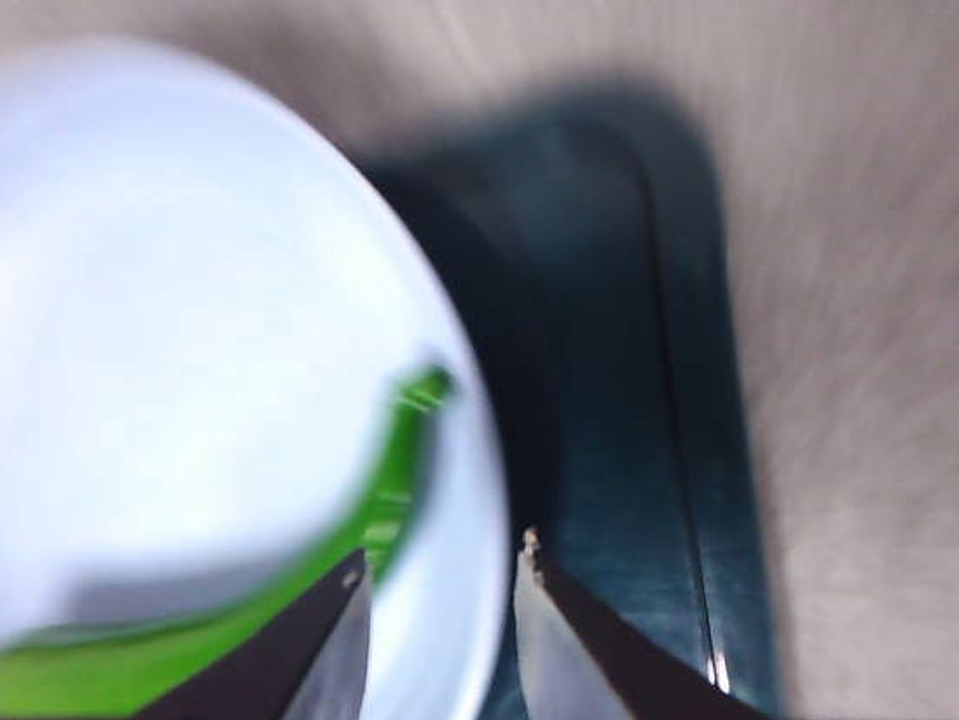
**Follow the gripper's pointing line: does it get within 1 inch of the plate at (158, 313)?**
no

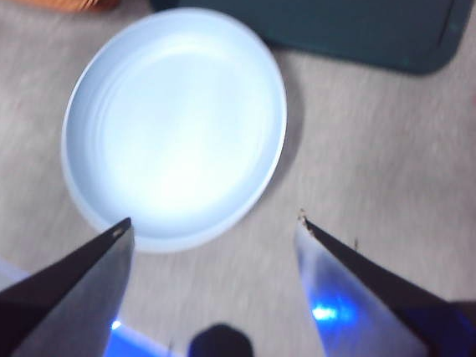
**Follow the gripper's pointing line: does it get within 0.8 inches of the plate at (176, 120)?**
no

